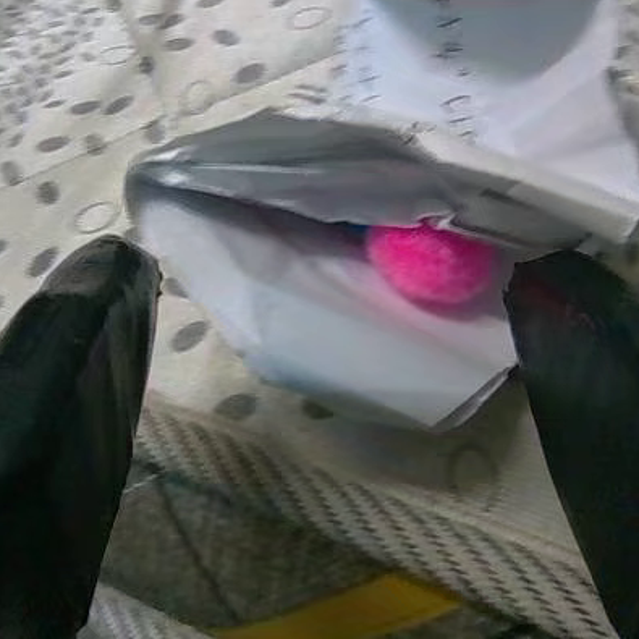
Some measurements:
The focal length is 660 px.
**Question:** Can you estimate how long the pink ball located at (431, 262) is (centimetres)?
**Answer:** 2.0 cm.

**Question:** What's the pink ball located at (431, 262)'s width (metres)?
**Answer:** 0.012 m.

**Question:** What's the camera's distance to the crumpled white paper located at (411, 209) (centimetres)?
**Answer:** 10.3 cm.

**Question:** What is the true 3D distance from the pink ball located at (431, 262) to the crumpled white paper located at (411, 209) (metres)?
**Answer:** 0.009 m.

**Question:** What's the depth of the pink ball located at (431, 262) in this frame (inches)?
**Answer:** 4.1 in.

